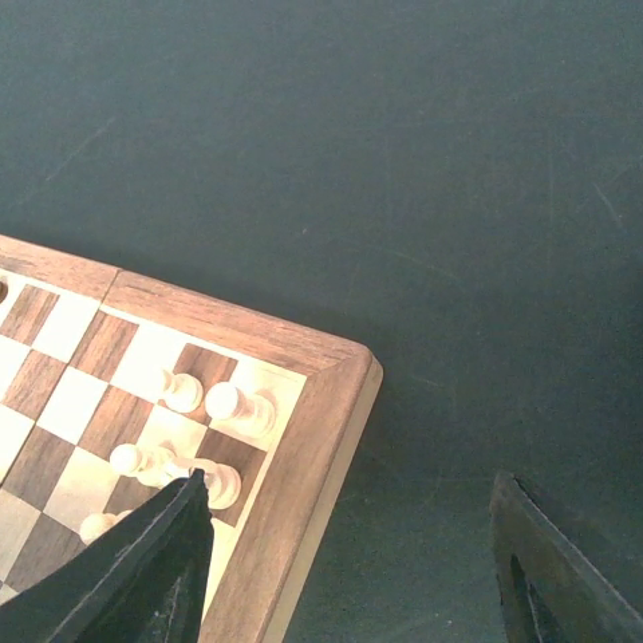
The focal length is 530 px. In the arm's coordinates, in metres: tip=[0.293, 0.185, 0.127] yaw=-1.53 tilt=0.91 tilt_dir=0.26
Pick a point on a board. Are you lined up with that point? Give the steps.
Board: at (47, 389)
Spot straight below the gripper: (435, 535)
Offset right in the image ≈ -0.177 m
Offset up in the image ≈ 0.066 m
Image right, in the arm's axes = (cos(yaw), sin(yaw)) = (cos(-1.53), sin(-1.53)) = (0.041, -0.999)
Image up, in the arm's axes = (-sin(yaw), cos(yaw)) = (0.999, 0.041)
Move = offset right * image right + offset up * image up = -0.177 * (0.041, -0.999) + 0.066 * (0.999, 0.041) = (0.059, 0.180) m
New position = tip + move = (0.293, 0.185) + (0.059, 0.180) = (0.352, 0.365) m
Length of the move = sqrt(0.059^2 + 0.180^2) = 0.189 m
Lined up (within 0.02 m)? 0.189 >= 0.02, so no
